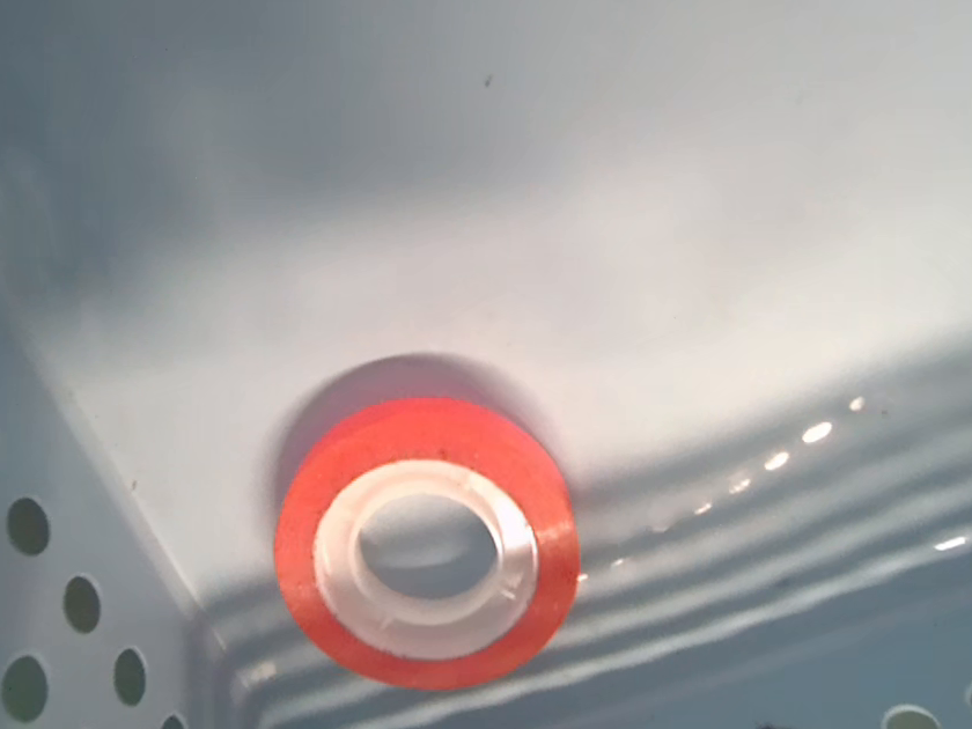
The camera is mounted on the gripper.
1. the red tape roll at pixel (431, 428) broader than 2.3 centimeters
Yes.
